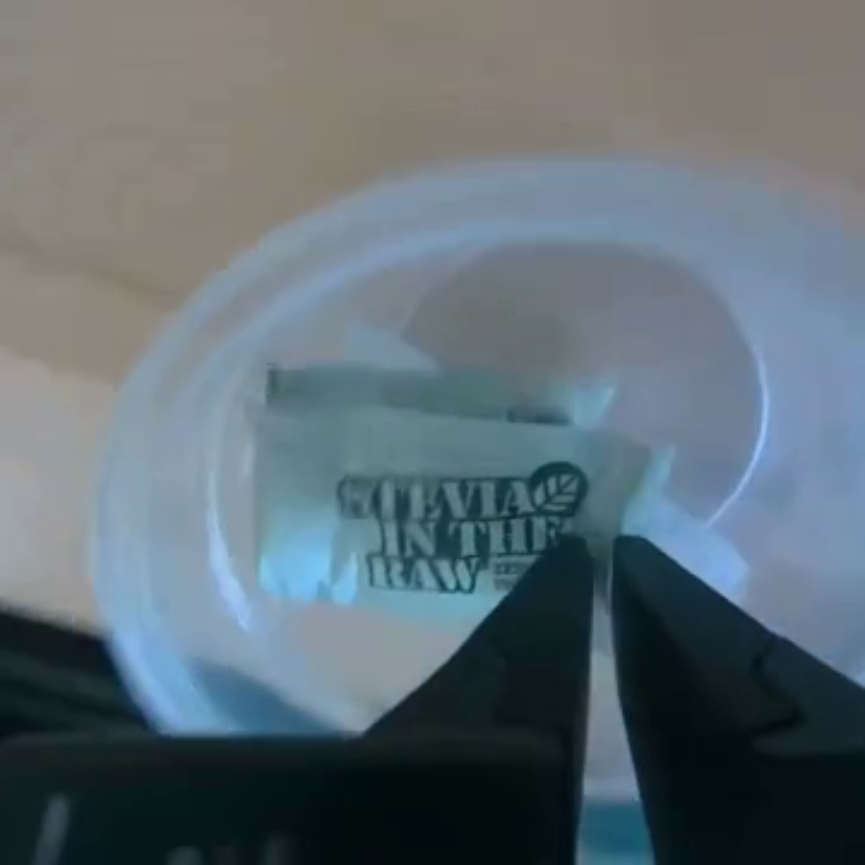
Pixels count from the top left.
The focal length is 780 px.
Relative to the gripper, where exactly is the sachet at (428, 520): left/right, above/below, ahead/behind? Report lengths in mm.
Travel 26 millimetres to the left, 3 millimetres up and 8 millimetres forward.

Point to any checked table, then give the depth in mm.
I don't see the checked table anywhere in the frame.

